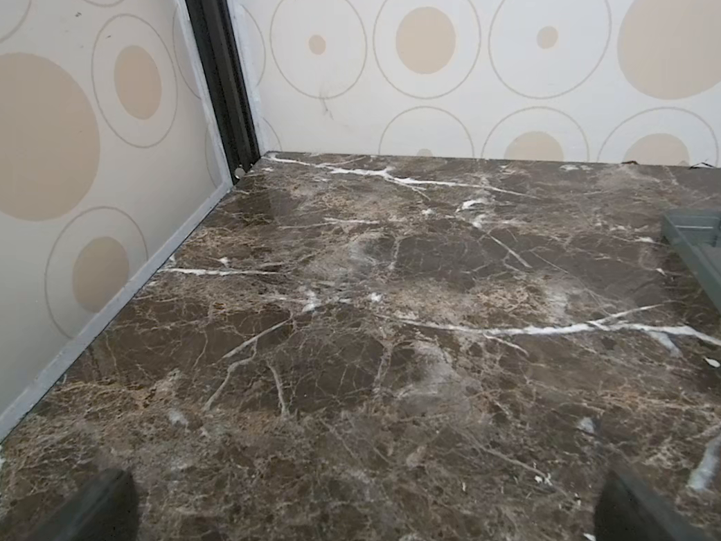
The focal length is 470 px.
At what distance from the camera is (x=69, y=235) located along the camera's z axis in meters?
0.352

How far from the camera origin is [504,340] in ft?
0.899

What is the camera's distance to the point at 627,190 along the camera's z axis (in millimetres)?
379

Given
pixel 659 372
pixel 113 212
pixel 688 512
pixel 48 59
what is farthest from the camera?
pixel 113 212

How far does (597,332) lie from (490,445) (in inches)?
3.85

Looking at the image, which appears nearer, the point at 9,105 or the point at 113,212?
the point at 9,105

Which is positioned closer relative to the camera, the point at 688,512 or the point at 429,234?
the point at 688,512

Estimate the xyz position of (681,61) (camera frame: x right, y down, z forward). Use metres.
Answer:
(0.284, -0.173, 0.395)

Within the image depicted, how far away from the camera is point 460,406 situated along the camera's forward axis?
245 mm

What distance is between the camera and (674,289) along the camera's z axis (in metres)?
0.291

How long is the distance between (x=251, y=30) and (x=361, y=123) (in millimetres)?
146

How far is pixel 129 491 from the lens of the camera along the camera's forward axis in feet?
0.318

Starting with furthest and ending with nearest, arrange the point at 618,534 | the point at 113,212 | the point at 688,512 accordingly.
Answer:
the point at 113,212 > the point at 688,512 > the point at 618,534

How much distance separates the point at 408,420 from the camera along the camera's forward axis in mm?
242

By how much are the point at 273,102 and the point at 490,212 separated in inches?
10.96

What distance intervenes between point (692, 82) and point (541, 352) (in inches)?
12.24

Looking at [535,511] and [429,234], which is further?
[429,234]

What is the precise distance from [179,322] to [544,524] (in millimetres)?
234

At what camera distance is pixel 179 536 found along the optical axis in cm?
21.1

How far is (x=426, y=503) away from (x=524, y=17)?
1.256 feet

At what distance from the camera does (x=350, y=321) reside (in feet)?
0.976

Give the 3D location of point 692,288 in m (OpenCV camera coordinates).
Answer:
(0.208, 0.010, 0.291)

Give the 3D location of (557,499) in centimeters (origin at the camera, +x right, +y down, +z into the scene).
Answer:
(8.5, 9.0, 20.7)
